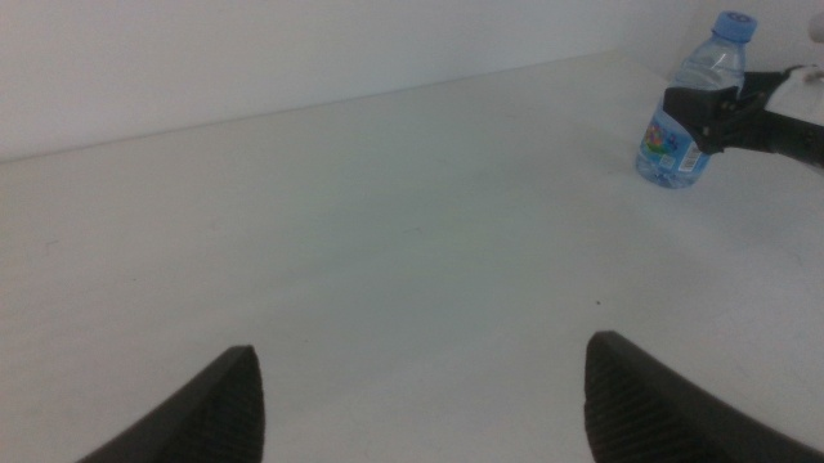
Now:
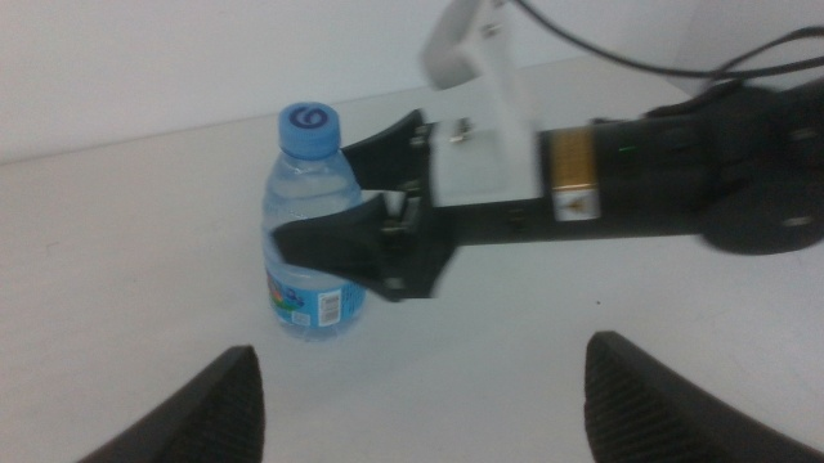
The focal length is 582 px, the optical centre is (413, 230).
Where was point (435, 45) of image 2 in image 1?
moved
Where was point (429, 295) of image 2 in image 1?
moved
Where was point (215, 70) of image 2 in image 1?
[217, 69]
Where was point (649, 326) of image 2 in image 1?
[649, 325]
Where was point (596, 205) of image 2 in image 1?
moved
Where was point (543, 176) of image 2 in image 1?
moved
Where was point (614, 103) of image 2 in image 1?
[615, 103]
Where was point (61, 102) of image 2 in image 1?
[63, 101]
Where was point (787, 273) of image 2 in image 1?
[787, 272]
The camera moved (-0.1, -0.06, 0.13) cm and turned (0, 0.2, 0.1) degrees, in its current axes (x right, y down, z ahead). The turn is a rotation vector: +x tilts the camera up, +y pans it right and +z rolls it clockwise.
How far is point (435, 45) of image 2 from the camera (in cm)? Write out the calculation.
Match in image 1: it moved, so can't triangulate
Depth ≈ 25.7 cm
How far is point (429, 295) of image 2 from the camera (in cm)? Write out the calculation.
Match in image 1: it moved, so can't triangulate
Depth ≈ 30.3 cm
